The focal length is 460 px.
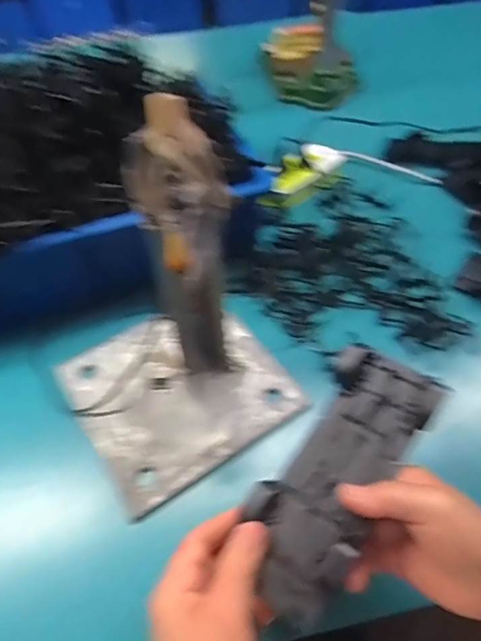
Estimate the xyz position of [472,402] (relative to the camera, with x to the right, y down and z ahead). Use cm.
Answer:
(24.9, 8.8, 49.1)

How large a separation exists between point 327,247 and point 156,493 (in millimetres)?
359

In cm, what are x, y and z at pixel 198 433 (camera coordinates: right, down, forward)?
(-4.0, 10.9, 43.8)

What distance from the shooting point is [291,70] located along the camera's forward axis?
0.891 meters

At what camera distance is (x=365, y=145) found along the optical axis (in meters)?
0.819

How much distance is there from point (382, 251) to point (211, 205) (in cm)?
32.9

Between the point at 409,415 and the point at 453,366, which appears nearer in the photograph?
the point at 409,415

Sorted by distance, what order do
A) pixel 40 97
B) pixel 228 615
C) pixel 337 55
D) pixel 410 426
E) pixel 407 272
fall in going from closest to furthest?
pixel 228 615, pixel 410 426, pixel 40 97, pixel 407 272, pixel 337 55

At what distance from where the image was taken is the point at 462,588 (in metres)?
0.286

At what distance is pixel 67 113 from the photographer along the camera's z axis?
0.491 metres

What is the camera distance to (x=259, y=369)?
0.486 metres

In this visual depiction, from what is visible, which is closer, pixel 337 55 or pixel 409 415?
pixel 409 415

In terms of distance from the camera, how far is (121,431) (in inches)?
17.45

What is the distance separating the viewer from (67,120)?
48.9cm

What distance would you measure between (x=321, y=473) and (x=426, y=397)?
94 mm

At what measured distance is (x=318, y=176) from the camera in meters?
0.612

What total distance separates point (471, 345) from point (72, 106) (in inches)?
19.63

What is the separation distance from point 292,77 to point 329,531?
857 millimetres

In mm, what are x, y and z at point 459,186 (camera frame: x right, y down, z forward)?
(303, -186, 635)

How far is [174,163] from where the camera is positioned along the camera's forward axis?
29.3 centimetres

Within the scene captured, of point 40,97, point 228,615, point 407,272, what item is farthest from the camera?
point 407,272

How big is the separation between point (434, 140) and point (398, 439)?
592 millimetres

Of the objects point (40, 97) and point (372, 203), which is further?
point (372, 203)
